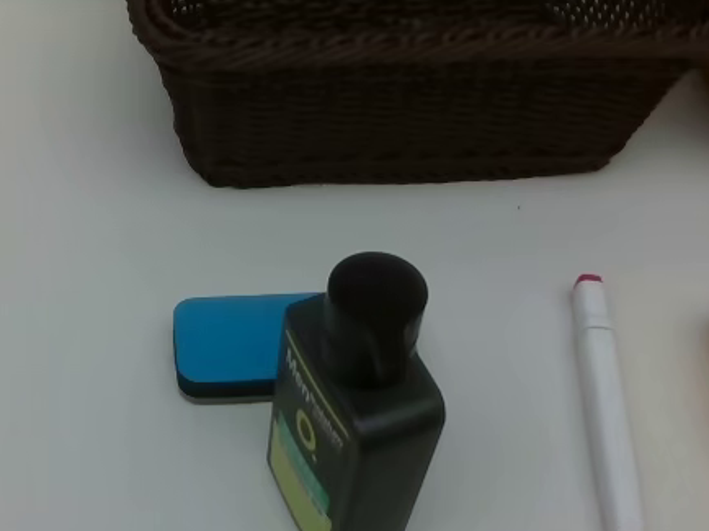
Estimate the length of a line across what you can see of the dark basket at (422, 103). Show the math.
True size ≈ 24.9 cm
Opposite edges: (165, 89), (670, 89)
Size in pixels = 670 - 165 = 505 px
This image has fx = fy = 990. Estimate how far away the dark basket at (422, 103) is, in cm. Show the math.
Depth = focal length · true size / size in pixels = 990 · 24.9 / 505 = 48.8 cm
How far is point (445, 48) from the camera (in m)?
0.438
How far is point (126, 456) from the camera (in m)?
0.427
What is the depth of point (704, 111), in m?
0.588
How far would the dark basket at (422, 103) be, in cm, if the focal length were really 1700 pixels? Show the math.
Depth = focal length · true size / size in pixels = 1700 · 24.9 / 505 = 83.8 cm
